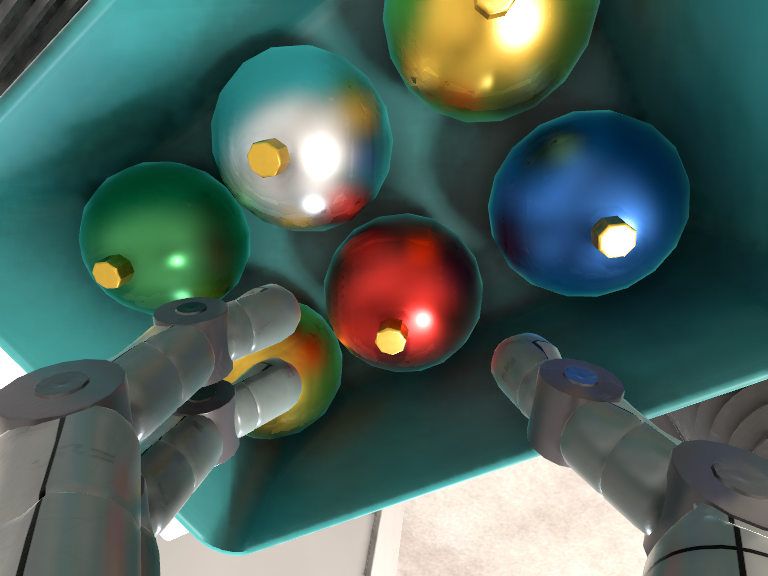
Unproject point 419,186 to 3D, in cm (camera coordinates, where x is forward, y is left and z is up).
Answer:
(17.9, -1.4, 4.1)

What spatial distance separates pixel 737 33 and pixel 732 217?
0.06 m

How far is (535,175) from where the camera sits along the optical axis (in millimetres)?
127

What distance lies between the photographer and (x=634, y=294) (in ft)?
0.52

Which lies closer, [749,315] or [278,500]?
[749,315]

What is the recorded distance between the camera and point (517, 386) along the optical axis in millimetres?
112

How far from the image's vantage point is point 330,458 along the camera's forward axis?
184 millimetres

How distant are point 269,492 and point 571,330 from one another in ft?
0.46

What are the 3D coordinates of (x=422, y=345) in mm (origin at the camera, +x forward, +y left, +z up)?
(145, -13, -19)

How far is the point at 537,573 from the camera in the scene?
1.40 metres

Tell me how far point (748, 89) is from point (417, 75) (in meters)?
0.08

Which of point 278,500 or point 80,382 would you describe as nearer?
point 80,382

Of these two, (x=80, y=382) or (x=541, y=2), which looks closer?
(x=80, y=382)

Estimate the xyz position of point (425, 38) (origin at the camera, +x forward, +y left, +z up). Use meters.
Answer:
(0.113, -0.011, 0.063)

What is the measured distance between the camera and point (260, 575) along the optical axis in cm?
65.1

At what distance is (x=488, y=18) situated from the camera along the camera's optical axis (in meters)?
0.10

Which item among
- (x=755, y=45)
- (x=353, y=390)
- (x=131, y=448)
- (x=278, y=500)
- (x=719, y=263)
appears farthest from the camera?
(x=353, y=390)

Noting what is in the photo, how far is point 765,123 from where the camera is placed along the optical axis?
0.10 m

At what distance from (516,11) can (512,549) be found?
1584mm

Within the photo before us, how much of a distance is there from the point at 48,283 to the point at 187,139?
76 millimetres

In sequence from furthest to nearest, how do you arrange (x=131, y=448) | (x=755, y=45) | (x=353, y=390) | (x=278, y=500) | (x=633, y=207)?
(x=353, y=390), (x=278, y=500), (x=633, y=207), (x=755, y=45), (x=131, y=448)

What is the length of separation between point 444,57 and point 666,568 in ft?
0.37

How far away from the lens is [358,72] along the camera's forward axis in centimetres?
13.8
